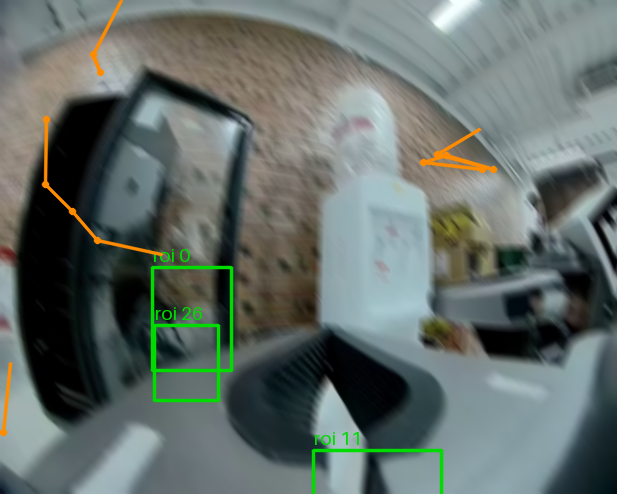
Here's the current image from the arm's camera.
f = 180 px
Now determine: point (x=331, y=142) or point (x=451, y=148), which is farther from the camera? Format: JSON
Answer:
{"estimate": "point (x=451, y=148)"}
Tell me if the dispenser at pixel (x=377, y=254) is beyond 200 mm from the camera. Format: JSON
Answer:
{"estimate": true}
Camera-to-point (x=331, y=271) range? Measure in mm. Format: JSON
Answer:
{"estimate_mm": 589}
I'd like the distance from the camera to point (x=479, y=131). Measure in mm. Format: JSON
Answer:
{"estimate_mm": 2065}
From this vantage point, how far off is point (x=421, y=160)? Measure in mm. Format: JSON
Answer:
{"estimate_mm": 1198}
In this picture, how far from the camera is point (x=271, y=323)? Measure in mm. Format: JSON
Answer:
{"estimate_mm": 746}
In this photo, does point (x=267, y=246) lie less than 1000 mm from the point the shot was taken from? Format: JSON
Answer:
{"estimate": true}
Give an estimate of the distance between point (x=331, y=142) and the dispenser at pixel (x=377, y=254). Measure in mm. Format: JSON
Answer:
{"estimate_mm": 757}
